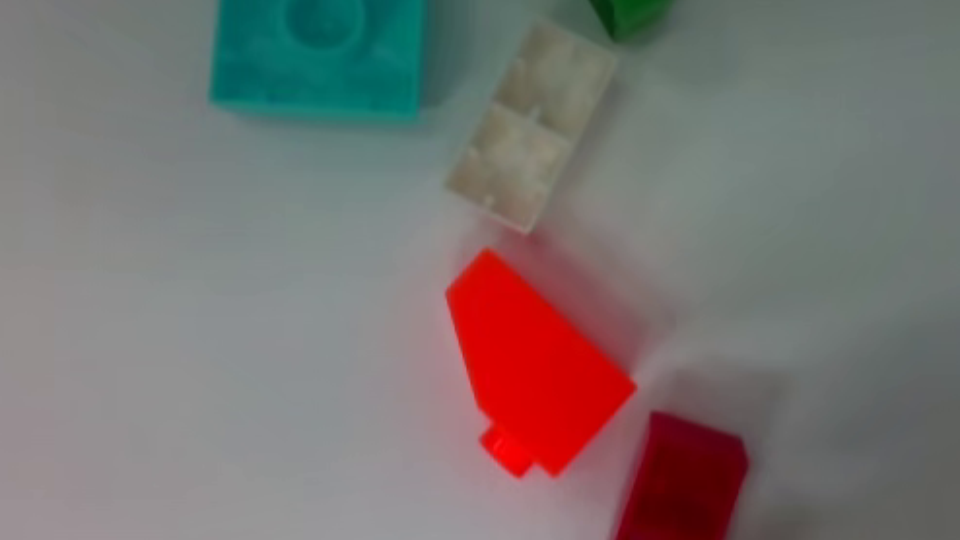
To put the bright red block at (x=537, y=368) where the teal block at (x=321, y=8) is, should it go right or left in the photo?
left
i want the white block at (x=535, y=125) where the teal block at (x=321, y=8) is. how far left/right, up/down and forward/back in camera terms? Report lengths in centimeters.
3.4cm to the left, then 1.8cm up, then 0.1cm forward
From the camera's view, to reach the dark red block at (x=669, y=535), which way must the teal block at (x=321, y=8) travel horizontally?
right
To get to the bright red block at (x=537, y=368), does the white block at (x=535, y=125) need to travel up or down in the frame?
down
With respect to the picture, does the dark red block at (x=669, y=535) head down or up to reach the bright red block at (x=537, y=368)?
up
